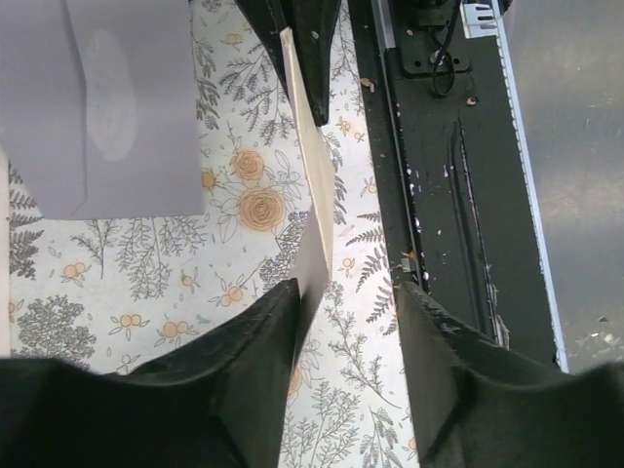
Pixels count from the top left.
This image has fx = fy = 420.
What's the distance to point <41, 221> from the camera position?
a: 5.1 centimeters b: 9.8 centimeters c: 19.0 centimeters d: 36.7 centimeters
d
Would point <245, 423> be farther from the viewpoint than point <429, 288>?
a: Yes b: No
b
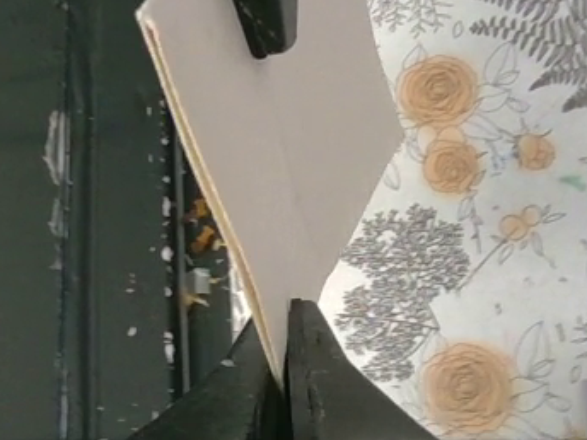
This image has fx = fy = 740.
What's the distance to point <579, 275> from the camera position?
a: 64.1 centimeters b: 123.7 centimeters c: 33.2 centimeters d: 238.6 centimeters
c
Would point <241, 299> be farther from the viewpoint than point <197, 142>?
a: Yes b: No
a
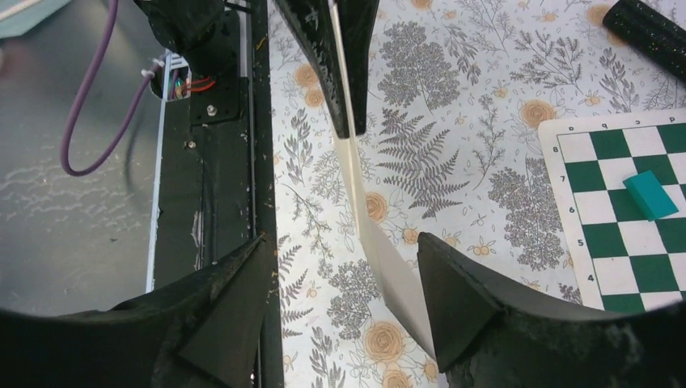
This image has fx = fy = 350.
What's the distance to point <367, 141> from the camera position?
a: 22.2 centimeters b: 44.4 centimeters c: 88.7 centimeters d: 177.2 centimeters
b
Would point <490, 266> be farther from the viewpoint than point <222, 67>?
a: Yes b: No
b
